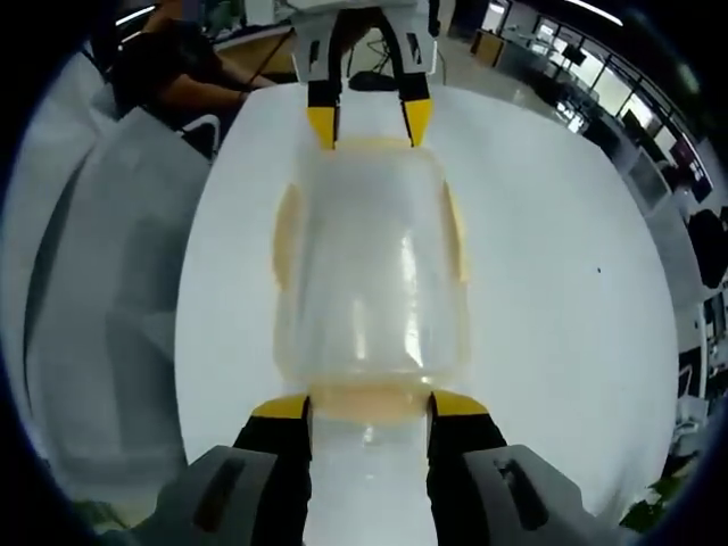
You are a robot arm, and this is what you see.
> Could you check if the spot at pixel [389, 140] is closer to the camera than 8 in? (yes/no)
No
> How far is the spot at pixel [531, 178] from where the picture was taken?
Around 12.3 in
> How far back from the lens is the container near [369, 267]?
Around 7.2 in
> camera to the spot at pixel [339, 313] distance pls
Around 6.8 in
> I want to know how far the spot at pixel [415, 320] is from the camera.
Around 6.8 in
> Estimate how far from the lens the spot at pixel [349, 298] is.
Around 6.9 in
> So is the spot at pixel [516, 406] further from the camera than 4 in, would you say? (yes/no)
Yes
